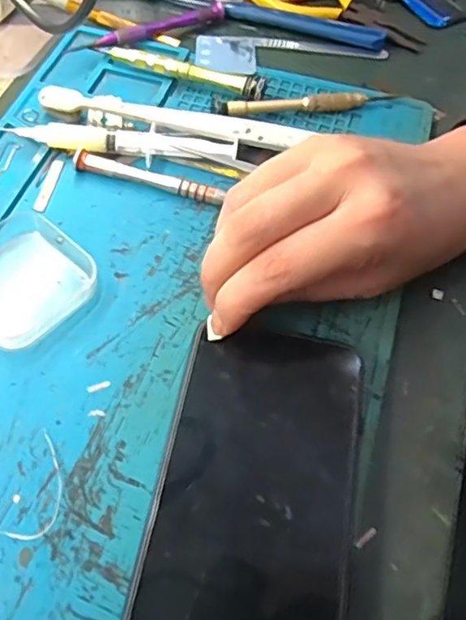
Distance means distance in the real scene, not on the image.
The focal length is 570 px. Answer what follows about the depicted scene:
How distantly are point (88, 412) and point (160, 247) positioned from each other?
9.5 centimetres

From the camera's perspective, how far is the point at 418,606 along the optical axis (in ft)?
0.75

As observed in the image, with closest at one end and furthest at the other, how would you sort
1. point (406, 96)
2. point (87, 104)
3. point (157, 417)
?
point (157, 417)
point (87, 104)
point (406, 96)

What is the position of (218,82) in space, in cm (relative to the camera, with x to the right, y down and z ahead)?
(-1.1, -14.4, 34.8)

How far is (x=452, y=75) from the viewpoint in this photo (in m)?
0.38

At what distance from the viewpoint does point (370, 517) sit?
0.799 feet

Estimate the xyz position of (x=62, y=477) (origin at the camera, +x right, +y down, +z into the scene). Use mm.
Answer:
(-72, 69, 233)

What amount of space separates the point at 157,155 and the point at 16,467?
0.606 feet

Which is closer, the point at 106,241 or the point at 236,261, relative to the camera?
the point at 236,261

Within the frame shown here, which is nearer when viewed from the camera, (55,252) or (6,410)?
(6,410)

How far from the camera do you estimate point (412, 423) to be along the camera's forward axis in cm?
26.5

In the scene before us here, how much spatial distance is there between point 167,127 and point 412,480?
219 mm

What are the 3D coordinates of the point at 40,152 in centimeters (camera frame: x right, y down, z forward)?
(-11.4, -9.3, 31.4)

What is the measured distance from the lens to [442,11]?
1.333 ft

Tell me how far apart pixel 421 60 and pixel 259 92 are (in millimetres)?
122

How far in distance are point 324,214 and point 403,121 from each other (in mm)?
160

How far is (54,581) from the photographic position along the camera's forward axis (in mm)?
216

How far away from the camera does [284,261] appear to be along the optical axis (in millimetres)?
230

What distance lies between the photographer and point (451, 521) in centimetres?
24.5

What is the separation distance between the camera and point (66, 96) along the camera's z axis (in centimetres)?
32.1

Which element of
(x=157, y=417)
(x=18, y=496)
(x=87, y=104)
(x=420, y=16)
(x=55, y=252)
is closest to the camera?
(x=18, y=496)

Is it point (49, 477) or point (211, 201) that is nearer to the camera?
point (49, 477)

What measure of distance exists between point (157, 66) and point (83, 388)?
214mm
